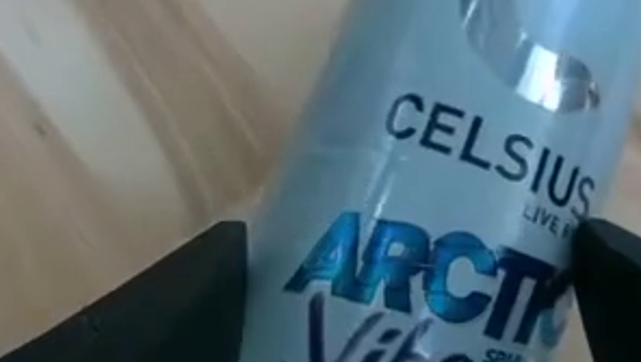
Between the fallen blue can at x=473, y=165 and pixel x=451, y=109, the distance is 0.008 metres.
Between pixel x=202, y=328 and pixel x=369, y=85, the distance is 0.041 metres.
Between pixel x=276, y=150 and pixel x=59, y=98, the distance is 0.047 metres.
Between pixel x=33, y=306 and pixel x=460, y=198, the distance is 0.092 metres.
